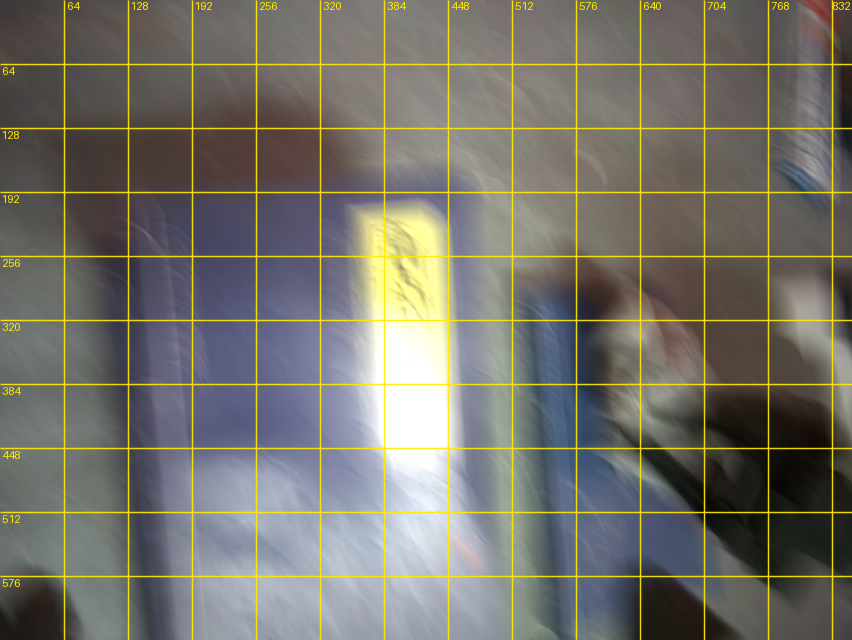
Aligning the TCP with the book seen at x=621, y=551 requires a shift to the right.
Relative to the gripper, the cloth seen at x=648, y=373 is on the right.
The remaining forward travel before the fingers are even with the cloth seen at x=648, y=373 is 20.3cm.
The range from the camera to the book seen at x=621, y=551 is 34.5cm.
